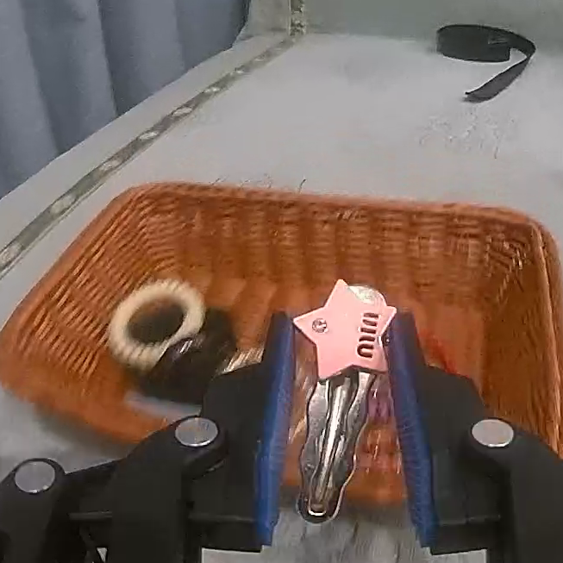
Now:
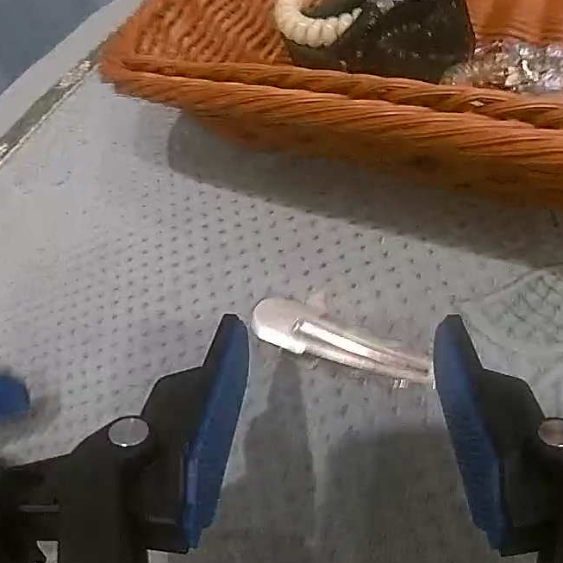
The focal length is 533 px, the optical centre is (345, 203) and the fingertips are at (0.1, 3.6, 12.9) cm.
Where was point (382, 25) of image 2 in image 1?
[181, 360]
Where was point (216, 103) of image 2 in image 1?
[67, 405]
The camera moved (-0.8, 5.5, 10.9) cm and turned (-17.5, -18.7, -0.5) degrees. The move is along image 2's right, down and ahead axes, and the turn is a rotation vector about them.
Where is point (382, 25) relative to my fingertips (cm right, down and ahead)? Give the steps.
Same point in image 1: (181, 360)
Lens distortion: too large to triangulate
Depth by eye ≈ 16.3 cm
Right of the camera ≈ 1.2 cm
Down from the camera ≈ -5.7 cm
Offset = (right, down, depth) − fingertips = (1.2, -5.7, 16.3) − (0.1, 3.6, 12.9) = (1.1, -9.3, 3.4) cm
Between the fingers? no
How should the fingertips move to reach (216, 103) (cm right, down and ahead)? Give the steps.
Same point in image 1: (67, 405)
Lens distortion: too large to triangulate
Depth by eye ≈ 14.6 cm
Right of the camera = (x − centre x) × depth / focal length = (216 − 345) × 14.6 / 533 = -3.5 cm
Down from the camera = (y − centre y) × depth / focal length = (103 − 203) × 14.6 / 533 = -2.7 cm
Offset = (right, down, depth) − fingertips = (-3.5, -2.7, 14.6) − (0.1, 3.6, 12.9) = (-3.6, -6.3, 1.7) cm
Between the fingers? no
